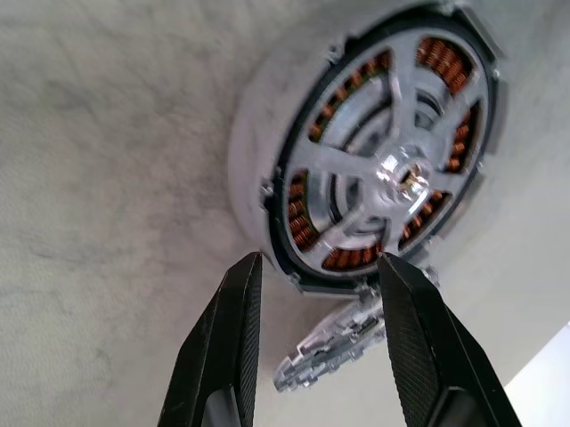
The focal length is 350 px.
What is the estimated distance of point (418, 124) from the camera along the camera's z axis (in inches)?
4.45

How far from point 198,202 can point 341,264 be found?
0.167 ft

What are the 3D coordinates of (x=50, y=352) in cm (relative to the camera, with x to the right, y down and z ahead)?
(-6.7, 4.1, 10.1)

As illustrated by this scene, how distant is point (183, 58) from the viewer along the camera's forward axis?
8.6 centimetres

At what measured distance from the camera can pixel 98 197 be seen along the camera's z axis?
0.089 metres

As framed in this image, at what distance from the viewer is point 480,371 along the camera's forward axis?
0.201 feet

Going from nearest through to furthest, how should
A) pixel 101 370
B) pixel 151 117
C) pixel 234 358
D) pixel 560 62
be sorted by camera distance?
1. pixel 234 358
2. pixel 151 117
3. pixel 101 370
4. pixel 560 62

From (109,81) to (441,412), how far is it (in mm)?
96

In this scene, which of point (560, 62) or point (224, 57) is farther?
point (560, 62)

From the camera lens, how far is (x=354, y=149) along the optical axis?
10.2 centimetres

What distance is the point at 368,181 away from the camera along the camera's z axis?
10.9 cm

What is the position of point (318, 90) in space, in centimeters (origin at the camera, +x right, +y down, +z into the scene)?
(0.9, -2.8, 8.0)

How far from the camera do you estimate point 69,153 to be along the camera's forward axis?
0.081 m

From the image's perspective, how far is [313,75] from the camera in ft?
0.256

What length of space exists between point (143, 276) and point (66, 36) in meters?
0.066

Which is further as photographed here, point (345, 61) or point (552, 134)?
point (552, 134)

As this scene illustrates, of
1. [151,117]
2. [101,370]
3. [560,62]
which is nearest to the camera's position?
[151,117]

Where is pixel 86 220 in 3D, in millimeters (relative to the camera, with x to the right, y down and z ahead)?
(-50, 2, 90)

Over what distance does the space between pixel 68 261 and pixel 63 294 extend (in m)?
0.010

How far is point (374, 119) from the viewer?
9.6 centimetres

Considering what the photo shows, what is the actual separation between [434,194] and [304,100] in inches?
2.93
